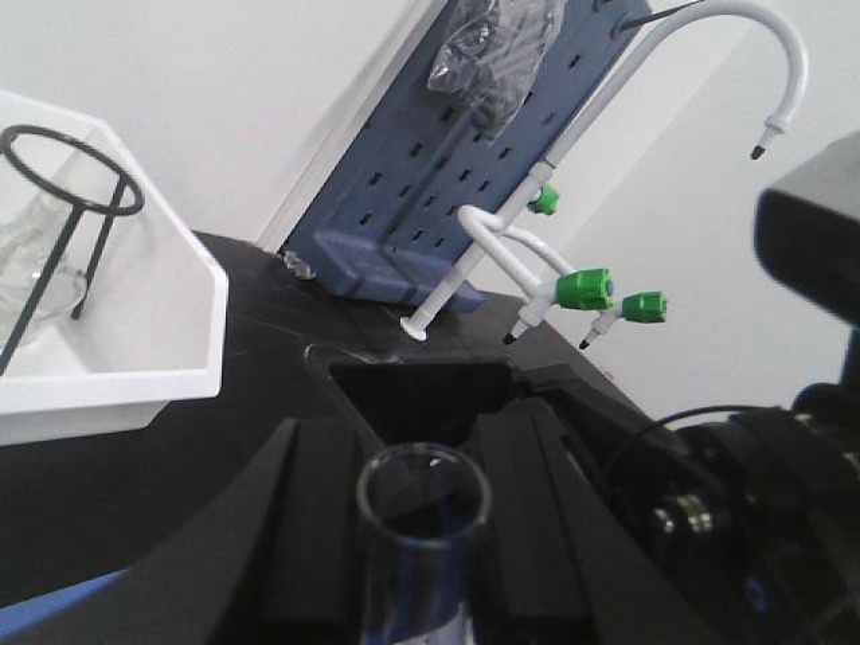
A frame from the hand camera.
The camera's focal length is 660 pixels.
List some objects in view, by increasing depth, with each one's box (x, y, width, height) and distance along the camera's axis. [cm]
1. white plastic bin: [0, 90, 227, 355]; 43.6 cm
2. green valve handle: [622, 292, 46, 30]; 62.2 cm
3. green valve handle: [556, 269, 58, 41]; 64.0 cm
4. white pipe: [544, 0, 265, 167]; 68.1 cm
5. clear plastic bag: [427, 0, 139, 140]; 69.7 cm
6. white pipe: [458, 204, 85, 93]; 72.6 cm
7. green valve handle: [528, 184, 32, 31]; 84.4 cm
8. blue metal panel: [282, 0, 367, 305]; 90.3 cm

